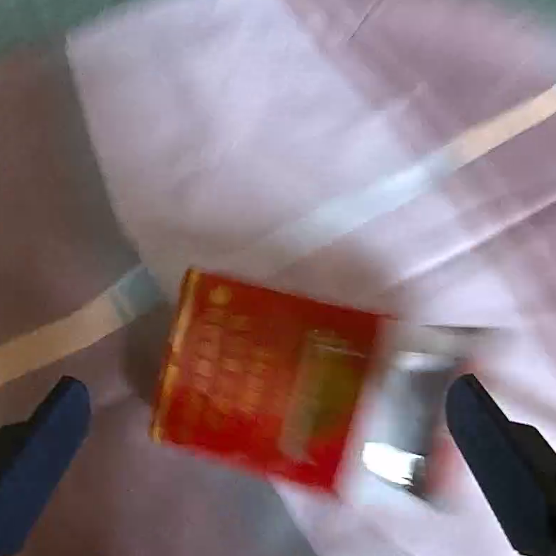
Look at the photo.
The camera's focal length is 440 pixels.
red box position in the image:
(x=267, y=380)
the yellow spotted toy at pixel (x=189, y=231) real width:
no yellow spotted toy visible
